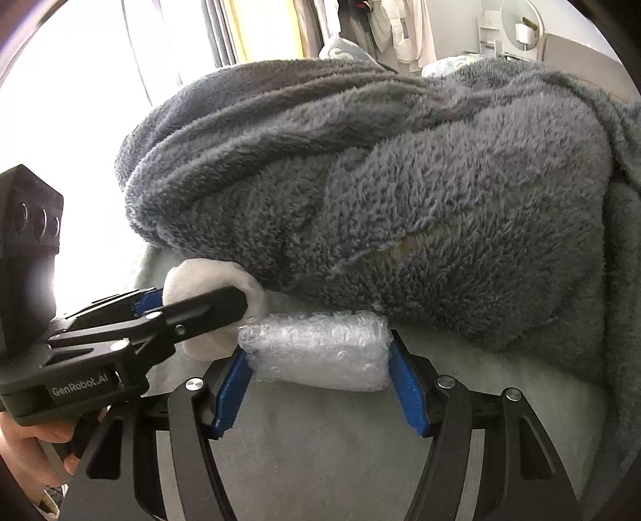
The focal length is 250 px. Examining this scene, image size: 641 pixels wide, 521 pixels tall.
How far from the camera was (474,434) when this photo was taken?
0.09 meters

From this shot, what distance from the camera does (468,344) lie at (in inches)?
5.06

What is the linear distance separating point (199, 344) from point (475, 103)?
20.5 centimetres

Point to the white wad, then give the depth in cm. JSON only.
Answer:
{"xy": [208, 341], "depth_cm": 11.3}

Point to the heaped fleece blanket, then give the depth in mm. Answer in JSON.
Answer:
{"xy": [401, 192], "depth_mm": 91}

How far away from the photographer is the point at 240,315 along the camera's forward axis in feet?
0.38

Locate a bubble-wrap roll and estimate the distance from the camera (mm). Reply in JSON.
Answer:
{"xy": [317, 353], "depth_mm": 91}

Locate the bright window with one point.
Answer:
[180,40]

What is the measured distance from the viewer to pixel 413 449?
3.70 inches

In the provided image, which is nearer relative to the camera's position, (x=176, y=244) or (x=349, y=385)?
(x=349, y=385)

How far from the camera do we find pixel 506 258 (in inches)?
2.82

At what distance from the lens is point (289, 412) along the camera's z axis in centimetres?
11.7

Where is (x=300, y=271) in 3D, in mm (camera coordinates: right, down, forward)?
(-9, 0, 113)

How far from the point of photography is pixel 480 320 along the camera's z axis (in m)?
0.09

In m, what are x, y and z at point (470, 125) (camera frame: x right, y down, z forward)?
(0.074, -0.072, 0.090)

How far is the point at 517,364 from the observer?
0.11 m

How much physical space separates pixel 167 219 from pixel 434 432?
0.17 m

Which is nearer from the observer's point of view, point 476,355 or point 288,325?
point 288,325

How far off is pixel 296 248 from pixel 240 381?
63mm

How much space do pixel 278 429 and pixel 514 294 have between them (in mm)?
130
